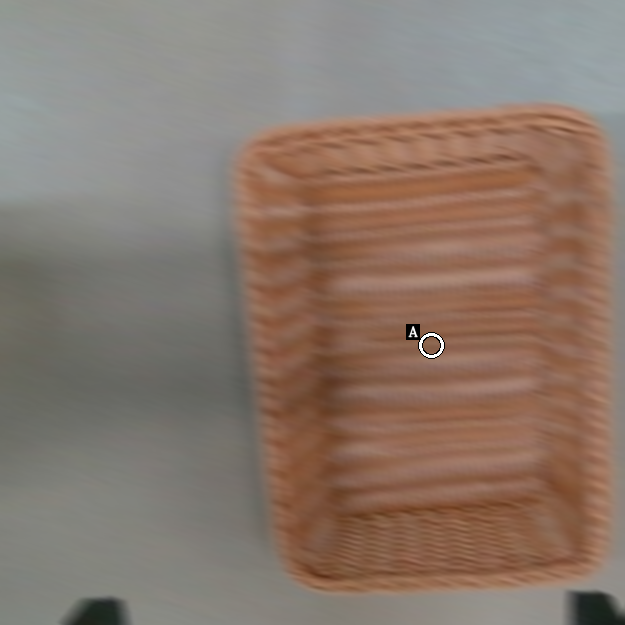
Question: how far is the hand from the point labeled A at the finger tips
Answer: 0.412 m

